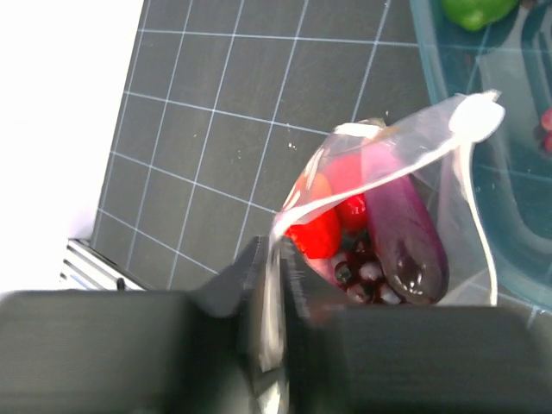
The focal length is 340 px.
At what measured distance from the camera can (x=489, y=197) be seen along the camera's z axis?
1.014ft

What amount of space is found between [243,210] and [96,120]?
1.221 feet

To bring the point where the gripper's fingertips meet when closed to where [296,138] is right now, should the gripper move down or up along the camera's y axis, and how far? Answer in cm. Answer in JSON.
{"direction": "up", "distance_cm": 10.2}

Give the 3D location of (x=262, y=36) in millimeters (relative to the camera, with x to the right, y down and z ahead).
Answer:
(-20, -226, 446)

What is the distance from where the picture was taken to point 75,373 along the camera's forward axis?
0.099 ft

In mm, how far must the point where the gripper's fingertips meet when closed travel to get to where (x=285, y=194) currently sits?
272

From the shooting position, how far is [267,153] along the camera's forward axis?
43.5cm

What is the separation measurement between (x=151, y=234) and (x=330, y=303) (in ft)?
1.676

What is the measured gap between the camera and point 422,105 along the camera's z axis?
342 mm

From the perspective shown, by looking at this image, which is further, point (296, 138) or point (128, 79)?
point (128, 79)

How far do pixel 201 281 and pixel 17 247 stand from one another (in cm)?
36.2

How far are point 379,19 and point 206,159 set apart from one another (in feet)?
0.923

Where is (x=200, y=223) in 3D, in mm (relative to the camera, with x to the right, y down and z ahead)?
(-111, 25, 488)

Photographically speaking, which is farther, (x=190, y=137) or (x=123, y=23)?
(x=123, y=23)

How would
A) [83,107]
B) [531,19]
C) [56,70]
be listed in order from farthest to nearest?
[83,107] → [56,70] → [531,19]

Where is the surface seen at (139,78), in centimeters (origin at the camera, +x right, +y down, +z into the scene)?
(-23.7, -22.0, 57.4)

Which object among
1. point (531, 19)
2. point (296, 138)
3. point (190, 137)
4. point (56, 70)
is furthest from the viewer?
point (56, 70)

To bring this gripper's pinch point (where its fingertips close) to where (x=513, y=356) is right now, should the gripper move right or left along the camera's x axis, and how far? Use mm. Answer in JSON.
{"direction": "right", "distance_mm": 25}

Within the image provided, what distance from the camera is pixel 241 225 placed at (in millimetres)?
452

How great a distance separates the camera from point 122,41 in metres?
0.598

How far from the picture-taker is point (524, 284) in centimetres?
29.3

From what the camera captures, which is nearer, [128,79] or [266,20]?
[266,20]

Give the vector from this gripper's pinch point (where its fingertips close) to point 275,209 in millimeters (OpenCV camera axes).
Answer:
(1, -15, 276)

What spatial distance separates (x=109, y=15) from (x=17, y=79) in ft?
0.612

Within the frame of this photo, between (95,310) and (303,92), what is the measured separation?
411 millimetres

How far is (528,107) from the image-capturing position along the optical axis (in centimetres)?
29.7

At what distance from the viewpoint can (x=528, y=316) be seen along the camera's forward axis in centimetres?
29.1
